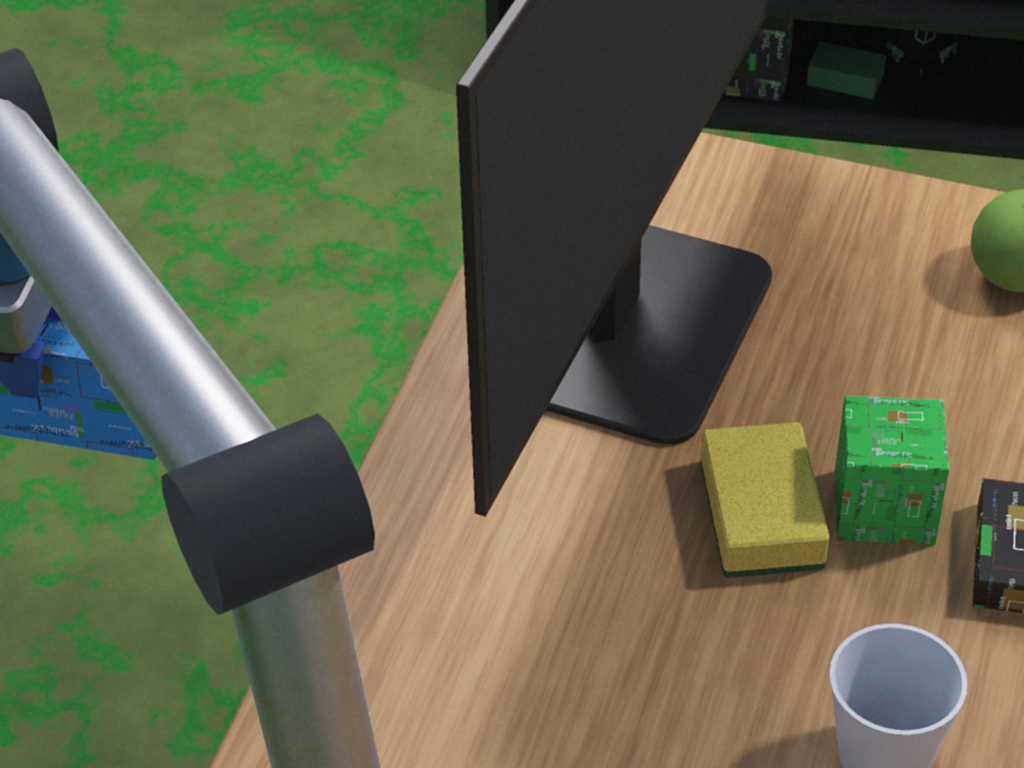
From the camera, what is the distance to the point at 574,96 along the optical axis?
4.741 feet

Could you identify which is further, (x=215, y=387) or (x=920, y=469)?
(x=920, y=469)

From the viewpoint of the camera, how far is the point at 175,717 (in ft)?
7.587

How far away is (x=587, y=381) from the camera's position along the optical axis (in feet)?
5.667

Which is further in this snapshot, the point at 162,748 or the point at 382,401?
the point at 382,401

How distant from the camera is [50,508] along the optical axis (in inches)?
98.87

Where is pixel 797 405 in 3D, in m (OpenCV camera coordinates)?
(0.218, 0.016, 1.720)

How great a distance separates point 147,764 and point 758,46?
123.6cm

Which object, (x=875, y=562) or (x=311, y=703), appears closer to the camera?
(x=311, y=703)

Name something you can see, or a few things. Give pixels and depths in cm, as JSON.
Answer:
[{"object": "cup", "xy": [894, 696], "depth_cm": 150.3}, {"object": "box", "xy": [891, 470], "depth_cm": 156.8}]

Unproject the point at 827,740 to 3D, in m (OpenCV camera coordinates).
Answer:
(0.211, 0.238, 1.507)

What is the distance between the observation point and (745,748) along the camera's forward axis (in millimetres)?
1504

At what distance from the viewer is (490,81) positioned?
128.5cm

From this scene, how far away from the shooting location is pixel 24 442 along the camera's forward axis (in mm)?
2581

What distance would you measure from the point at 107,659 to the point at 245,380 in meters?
0.419

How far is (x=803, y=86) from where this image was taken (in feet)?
9.766

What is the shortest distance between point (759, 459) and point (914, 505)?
11.7 centimetres

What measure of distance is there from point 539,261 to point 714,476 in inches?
9.68
